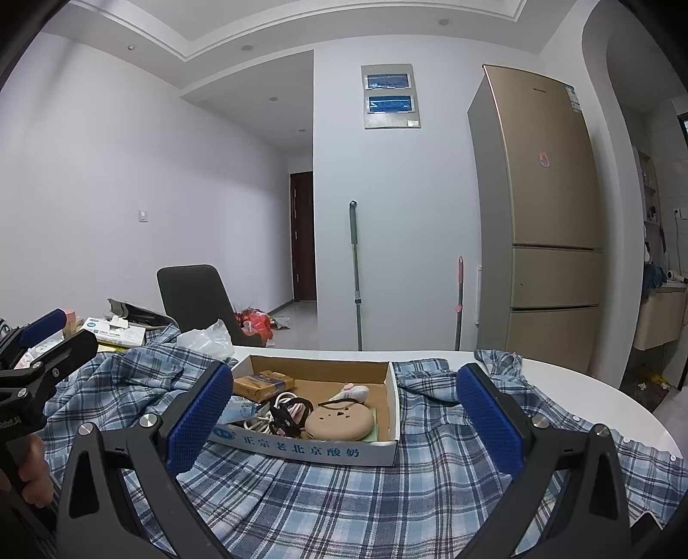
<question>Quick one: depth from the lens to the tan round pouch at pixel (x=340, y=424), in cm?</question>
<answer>27.2 cm</answer>
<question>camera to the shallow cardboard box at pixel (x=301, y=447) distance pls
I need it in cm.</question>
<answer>23.2 cm</answer>
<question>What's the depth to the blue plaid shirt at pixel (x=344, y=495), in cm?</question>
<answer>19.3 cm</answer>
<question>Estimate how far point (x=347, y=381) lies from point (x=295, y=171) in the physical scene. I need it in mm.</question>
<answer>4410 mm</answer>
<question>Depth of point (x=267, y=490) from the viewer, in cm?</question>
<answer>19.2 cm</answer>
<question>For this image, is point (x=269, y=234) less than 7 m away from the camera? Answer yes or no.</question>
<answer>Yes</answer>
